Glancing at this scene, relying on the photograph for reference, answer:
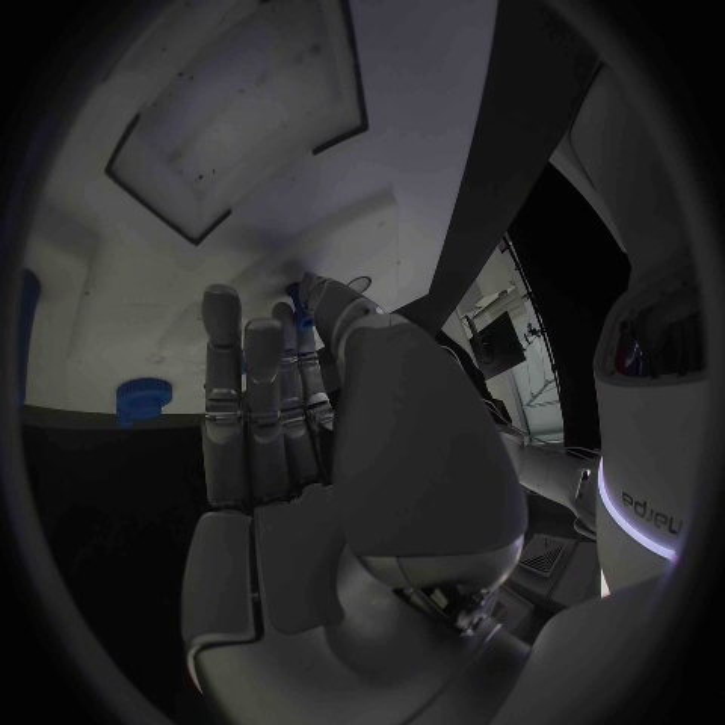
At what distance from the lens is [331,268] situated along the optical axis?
4.88 inches

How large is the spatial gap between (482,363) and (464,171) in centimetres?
180.6

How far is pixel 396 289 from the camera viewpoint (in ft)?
0.626

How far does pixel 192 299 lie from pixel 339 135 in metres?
0.107

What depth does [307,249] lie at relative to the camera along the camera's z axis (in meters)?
0.102

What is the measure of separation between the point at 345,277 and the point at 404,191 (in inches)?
2.44

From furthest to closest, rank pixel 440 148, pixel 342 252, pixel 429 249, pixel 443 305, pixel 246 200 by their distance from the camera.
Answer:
pixel 443 305 → pixel 429 249 → pixel 342 252 → pixel 440 148 → pixel 246 200

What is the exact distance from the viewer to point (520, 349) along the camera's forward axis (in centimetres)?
128.1

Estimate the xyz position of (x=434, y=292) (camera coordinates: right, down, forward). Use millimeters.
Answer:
(100, -72, 249)

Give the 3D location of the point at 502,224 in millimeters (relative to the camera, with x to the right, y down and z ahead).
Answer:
(146, -111, 156)

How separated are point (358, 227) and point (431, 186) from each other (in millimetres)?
48

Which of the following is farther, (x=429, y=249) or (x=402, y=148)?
(x=429, y=249)

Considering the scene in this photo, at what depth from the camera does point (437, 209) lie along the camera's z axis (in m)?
0.115

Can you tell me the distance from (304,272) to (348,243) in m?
0.030

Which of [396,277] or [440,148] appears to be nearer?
[440,148]

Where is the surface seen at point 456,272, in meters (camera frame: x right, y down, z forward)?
(0.122, -0.087, 0.223)

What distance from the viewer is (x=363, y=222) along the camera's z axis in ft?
0.327

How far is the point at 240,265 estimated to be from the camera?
0.094 meters

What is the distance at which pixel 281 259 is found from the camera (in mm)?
100

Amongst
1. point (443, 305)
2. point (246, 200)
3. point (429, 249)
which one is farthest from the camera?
point (443, 305)

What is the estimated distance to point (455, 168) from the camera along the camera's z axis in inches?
3.45

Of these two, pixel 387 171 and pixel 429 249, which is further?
pixel 429 249

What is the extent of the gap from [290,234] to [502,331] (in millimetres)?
1768
